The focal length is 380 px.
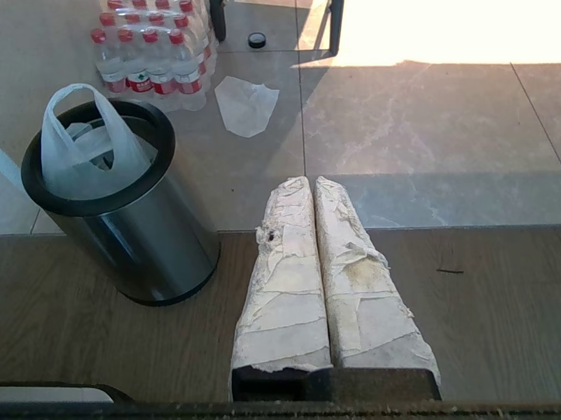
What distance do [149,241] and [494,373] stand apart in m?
0.648

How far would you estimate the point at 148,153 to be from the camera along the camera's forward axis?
1.869 feet

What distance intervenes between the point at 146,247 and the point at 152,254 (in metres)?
0.024

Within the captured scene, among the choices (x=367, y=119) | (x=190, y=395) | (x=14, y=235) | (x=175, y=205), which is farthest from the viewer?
(x=367, y=119)

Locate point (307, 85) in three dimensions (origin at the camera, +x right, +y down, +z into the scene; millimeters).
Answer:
(74, -352, 1071)

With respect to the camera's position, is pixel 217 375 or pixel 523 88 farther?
pixel 523 88

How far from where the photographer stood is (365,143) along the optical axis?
0.957 metres

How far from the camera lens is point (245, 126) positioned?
98.3 cm

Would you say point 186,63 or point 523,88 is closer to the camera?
point 186,63

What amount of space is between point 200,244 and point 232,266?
122 mm

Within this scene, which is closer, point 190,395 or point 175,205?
point 175,205

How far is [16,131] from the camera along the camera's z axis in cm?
65.4

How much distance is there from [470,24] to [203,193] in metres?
1.030

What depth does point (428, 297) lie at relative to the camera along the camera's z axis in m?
0.756

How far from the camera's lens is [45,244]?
81.9 cm

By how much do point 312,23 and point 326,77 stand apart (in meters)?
0.269

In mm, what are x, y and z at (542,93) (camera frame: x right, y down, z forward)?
(731, -328, 1055)

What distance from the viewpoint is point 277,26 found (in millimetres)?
1218

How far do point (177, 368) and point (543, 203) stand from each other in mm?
872

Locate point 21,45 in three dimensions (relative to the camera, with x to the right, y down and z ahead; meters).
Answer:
(-0.465, -0.296, 0.671)

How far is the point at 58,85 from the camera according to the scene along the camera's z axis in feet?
2.558

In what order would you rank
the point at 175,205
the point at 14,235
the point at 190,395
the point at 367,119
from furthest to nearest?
the point at 367,119, the point at 14,235, the point at 190,395, the point at 175,205

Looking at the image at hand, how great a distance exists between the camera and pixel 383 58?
1.130 metres
